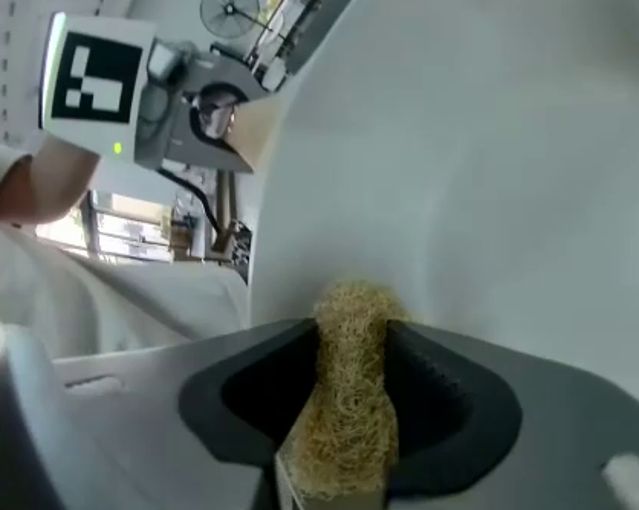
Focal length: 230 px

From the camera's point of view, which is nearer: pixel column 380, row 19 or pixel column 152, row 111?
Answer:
pixel column 380, row 19
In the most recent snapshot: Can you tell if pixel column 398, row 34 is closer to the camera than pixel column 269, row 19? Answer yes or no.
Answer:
Yes.
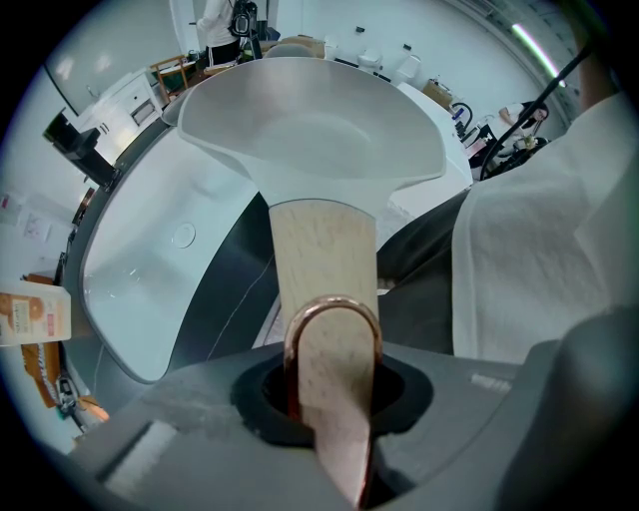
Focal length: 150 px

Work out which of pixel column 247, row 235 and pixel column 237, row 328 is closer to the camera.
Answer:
pixel column 237, row 328
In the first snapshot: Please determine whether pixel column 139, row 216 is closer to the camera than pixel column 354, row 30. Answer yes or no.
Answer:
No.
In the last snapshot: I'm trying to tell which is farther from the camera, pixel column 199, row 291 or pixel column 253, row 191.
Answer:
pixel column 253, row 191
